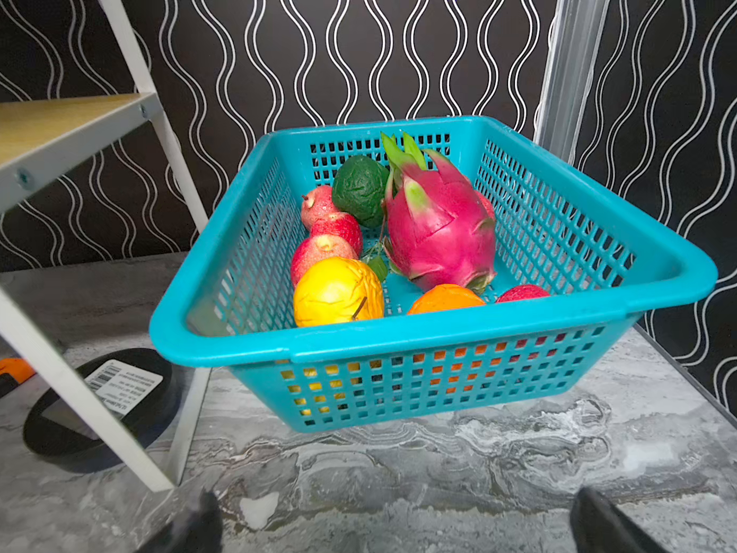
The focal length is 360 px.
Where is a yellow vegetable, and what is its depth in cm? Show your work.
Position in the image: (338, 295)
Opposite edges: (293, 295), (380, 285)
Size in the image = √((380 − 293)² + (295 − 285)²) = 88 px
Actual size ≈ 6.1 cm
Depth = focal length × actual size / size in the image = 360 × 6.1 / 88 = 25.0 cm
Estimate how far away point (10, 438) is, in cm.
23.6
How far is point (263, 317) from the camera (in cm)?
23.8
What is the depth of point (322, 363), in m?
0.161
